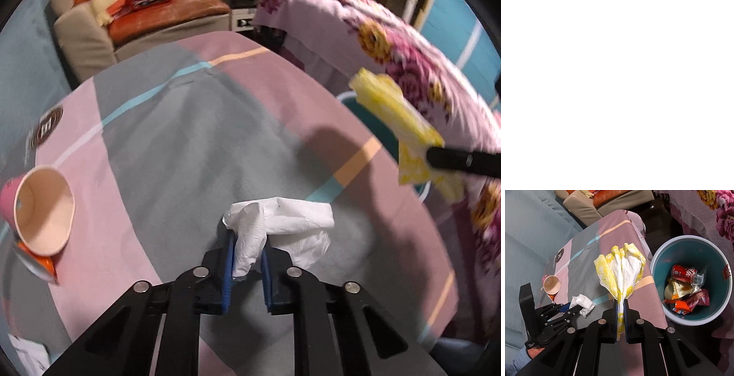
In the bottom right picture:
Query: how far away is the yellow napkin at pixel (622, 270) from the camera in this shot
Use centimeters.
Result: About 12.9 centimetres.
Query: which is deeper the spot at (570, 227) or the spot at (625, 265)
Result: The spot at (570, 227).
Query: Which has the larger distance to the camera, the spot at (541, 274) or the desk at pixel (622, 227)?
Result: The spot at (541, 274).
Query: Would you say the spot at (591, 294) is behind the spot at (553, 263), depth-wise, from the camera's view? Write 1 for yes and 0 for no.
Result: 0
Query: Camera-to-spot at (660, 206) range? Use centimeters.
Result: About 89.3 centimetres.
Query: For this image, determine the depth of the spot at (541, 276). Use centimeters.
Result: About 52.6 centimetres.
